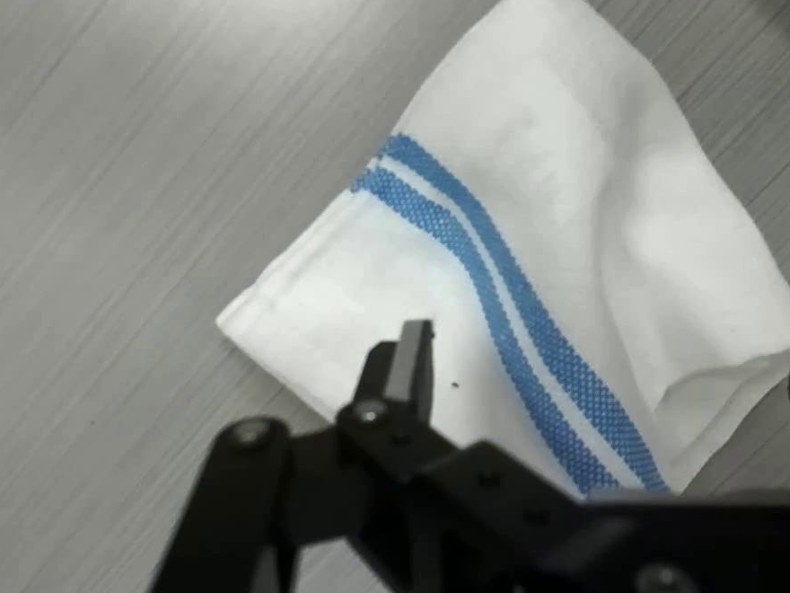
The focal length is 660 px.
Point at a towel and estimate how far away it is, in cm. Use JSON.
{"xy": [539, 223], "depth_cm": 17.6}
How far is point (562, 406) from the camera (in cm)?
17.5
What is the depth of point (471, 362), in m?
0.20
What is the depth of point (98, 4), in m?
0.22
